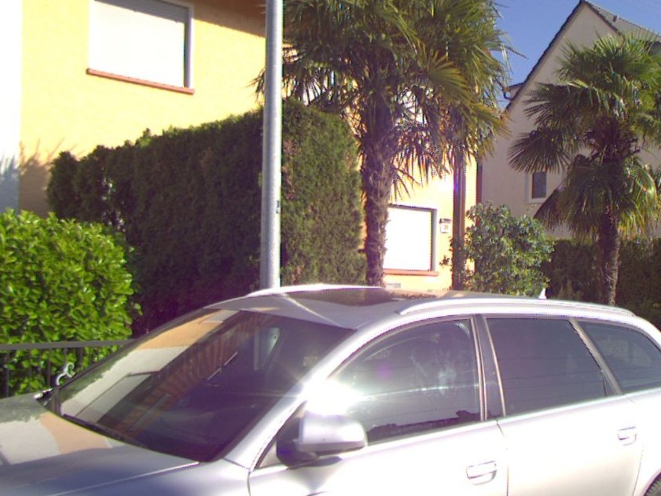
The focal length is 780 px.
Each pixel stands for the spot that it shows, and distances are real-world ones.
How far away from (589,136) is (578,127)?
64cm

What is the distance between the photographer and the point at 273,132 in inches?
248

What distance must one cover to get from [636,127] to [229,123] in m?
7.62

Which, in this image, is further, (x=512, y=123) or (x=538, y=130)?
(x=538, y=130)

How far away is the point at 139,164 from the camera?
8.55 meters

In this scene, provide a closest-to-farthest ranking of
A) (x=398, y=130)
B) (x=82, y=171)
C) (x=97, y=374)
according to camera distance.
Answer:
(x=97, y=374) → (x=398, y=130) → (x=82, y=171)

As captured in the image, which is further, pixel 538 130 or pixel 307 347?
pixel 538 130

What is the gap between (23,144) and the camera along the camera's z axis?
11.3 m

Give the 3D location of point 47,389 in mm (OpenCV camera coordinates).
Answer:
(-1219, 591, 3412)

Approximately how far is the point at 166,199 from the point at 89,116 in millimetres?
4547

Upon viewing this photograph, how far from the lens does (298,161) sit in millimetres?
6632

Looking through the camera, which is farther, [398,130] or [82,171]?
[82,171]

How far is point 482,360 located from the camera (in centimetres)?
315

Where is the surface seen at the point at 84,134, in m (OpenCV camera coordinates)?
(-3.61, -1.60, 11.80)

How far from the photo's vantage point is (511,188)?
2938 cm

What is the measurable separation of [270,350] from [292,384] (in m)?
1.42

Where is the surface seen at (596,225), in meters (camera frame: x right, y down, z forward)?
(4.57, -0.37, 13.19)

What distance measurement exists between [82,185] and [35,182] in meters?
1.87

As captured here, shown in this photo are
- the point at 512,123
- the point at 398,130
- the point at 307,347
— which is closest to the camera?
the point at 307,347

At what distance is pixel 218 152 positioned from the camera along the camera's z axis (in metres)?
7.19

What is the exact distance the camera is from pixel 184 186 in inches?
305

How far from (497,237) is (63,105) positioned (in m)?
6.48

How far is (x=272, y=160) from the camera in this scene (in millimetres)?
6309
